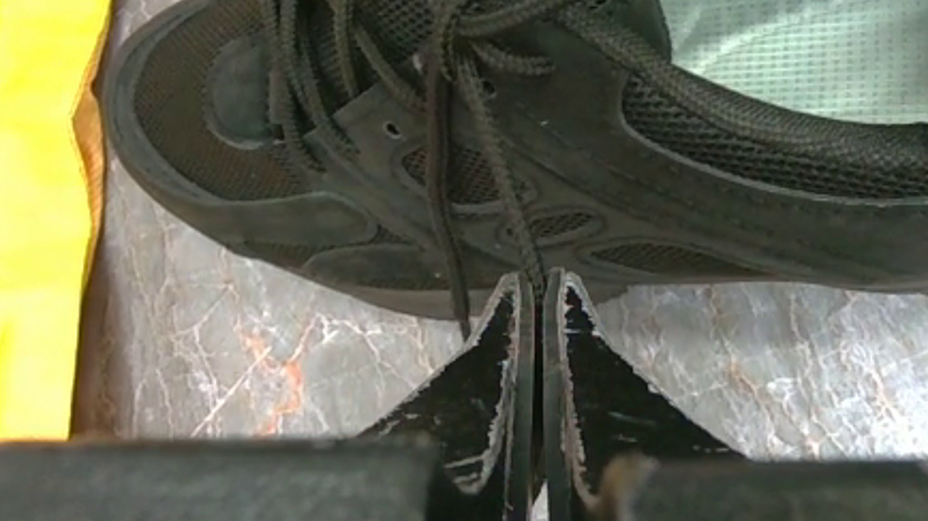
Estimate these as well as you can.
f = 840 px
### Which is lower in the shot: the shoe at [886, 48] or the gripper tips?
the gripper tips

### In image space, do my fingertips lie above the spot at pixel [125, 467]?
yes

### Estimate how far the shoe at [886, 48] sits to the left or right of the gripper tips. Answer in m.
right: 0.072

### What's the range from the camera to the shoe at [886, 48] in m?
0.177

